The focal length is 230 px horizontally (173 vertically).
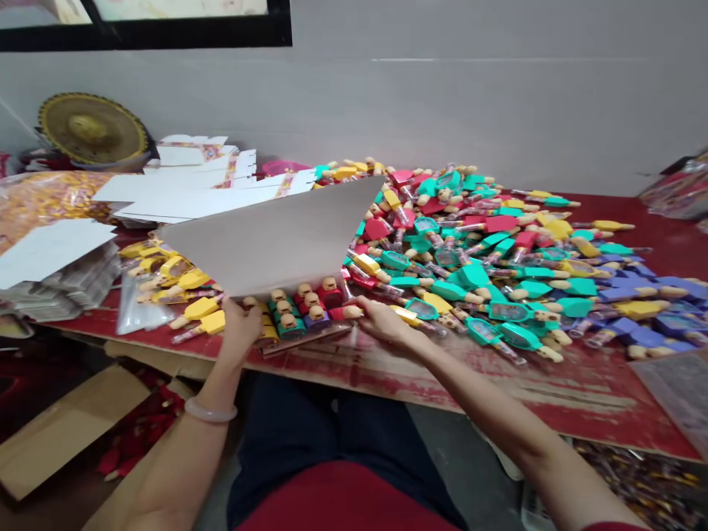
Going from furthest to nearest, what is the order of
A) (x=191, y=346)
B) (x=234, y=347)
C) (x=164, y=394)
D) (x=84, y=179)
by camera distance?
1. (x=164, y=394)
2. (x=84, y=179)
3. (x=191, y=346)
4. (x=234, y=347)

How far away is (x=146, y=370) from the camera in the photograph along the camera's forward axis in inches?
32.03

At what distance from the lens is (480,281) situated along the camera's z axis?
64.2cm

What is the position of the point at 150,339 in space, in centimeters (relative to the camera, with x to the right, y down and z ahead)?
(-48.2, 23.3, 47.5)

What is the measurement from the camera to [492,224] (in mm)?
689

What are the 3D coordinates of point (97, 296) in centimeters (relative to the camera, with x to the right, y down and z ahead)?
(-67.6, 10.9, 50.5)

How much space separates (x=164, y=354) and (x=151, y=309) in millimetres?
255

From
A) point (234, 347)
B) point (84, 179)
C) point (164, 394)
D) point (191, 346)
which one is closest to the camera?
point (234, 347)

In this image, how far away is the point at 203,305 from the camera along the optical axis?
523 millimetres

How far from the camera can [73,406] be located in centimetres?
55.9

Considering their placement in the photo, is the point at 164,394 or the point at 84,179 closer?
the point at 84,179

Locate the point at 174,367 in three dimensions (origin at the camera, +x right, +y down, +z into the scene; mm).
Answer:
(-554, 419, 631)

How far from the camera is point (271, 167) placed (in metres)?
1.026

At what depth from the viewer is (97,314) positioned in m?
0.497

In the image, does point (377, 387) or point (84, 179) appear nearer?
point (377, 387)

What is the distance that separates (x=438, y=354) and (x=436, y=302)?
269 mm

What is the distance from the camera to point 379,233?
2.180 feet

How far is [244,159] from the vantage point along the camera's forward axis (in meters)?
0.792

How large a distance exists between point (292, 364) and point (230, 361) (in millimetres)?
223

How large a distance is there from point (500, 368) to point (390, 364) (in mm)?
232

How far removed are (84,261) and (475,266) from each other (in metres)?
0.996

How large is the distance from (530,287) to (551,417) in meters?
0.332
